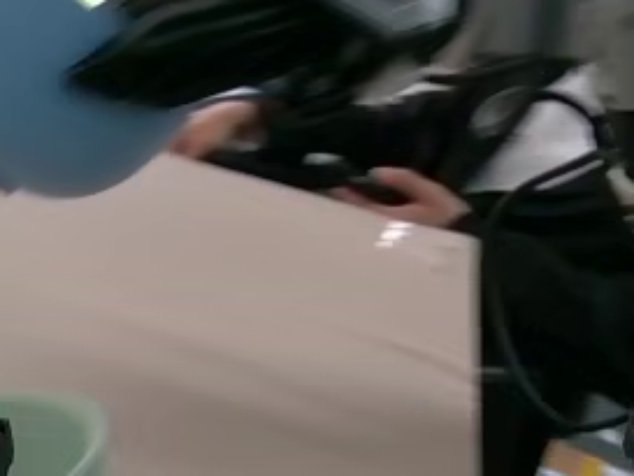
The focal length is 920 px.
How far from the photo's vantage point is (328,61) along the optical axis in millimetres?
312

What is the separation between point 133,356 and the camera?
0.430 m

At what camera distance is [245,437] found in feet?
1.266

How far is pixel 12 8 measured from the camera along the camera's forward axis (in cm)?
27.5

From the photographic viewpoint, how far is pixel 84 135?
298 mm

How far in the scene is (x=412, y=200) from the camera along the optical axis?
92.8 centimetres

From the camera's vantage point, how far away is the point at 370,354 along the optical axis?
1.630 feet

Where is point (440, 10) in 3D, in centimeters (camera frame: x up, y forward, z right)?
(7.6, 32.7, 4.1)

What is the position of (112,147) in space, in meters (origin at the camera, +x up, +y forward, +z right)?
(0.029, 0.305, -0.067)

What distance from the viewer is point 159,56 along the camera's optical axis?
0.948 feet

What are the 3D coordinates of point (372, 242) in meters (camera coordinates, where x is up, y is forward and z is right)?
(-0.005, 0.687, 0.040)

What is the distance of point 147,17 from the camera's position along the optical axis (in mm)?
293
